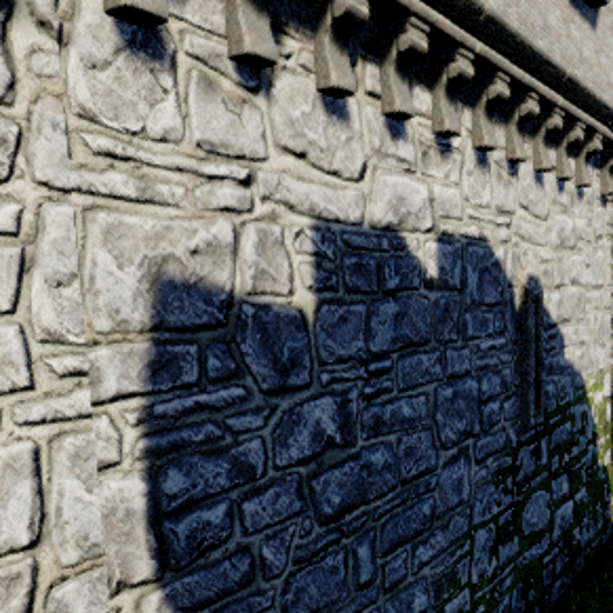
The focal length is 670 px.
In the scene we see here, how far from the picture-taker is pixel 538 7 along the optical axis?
875 cm

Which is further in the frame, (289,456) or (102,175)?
(289,456)

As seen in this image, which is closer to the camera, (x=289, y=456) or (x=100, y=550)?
(x=100, y=550)

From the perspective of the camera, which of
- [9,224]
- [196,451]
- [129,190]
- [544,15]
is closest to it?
[9,224]

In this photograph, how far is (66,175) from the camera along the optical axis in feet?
14.1

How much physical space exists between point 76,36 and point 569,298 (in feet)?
29.8

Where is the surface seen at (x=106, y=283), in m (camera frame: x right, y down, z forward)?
(-1.19, -0.12, 4.50)

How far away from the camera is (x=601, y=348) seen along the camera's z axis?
1269cm

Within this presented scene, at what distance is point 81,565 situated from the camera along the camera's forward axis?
13.9ft

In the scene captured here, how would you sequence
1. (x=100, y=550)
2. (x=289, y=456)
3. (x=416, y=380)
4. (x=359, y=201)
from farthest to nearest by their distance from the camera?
(x=416, y=380) > (x=359, y=201) > (x=289, y=456) > (x=100, y=550)

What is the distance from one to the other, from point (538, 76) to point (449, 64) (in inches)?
90.4

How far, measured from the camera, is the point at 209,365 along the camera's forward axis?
200 inches

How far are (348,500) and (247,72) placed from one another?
12.4 ft

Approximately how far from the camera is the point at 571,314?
11290 mm

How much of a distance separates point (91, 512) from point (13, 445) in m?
0.66

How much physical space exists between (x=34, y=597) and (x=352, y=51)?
512cm

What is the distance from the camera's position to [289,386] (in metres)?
5.73

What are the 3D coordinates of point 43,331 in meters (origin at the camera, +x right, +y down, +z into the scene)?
(-1.45, 0.17, 4.15)

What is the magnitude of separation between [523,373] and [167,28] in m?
6.73

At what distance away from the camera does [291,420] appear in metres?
5.74

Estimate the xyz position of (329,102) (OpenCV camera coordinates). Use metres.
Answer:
(0.26, -1.78, 6.24)

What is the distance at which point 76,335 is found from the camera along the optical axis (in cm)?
430

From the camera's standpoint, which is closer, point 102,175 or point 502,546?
point 102,175
